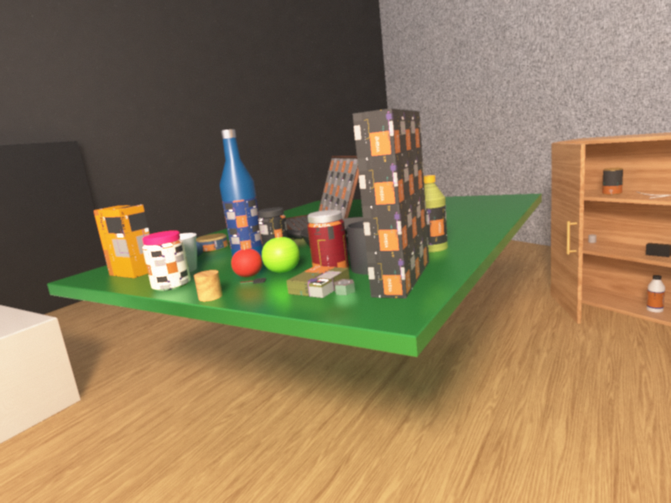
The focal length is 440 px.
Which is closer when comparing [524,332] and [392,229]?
[392,229]

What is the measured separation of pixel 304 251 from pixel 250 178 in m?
0.222

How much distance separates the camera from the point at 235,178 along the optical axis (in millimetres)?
953

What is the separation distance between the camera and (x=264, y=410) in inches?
58.54

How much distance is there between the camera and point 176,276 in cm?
87.5

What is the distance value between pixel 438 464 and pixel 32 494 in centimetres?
112.4

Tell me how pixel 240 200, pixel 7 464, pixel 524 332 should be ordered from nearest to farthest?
1. pixel 240 200
2. pixel 7 464
3. pixel 524 332

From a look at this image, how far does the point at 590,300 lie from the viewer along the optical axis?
6.624ft

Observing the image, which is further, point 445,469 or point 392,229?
point 445,469

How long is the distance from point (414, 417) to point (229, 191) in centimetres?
89.7

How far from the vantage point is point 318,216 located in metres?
0.815

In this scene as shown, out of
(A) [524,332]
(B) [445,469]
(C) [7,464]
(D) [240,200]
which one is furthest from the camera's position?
(A) [524,332]

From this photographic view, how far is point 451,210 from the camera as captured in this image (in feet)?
4.519

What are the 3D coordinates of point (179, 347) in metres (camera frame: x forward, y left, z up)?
(2.067, 0.738, -0.453)

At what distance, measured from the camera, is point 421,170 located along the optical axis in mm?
802

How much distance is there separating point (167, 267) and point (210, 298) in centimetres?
14.3

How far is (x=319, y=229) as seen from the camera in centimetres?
81.7

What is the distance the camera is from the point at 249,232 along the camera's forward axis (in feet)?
3.219

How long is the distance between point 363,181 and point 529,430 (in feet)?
3.235

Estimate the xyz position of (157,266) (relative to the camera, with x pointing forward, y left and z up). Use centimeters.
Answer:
(86.0, 35.0, -2.9)

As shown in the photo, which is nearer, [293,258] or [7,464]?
[293,258]

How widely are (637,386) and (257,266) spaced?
1280 millimetres

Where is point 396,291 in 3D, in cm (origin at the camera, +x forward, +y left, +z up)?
(68.9, -9.6, -6.3)
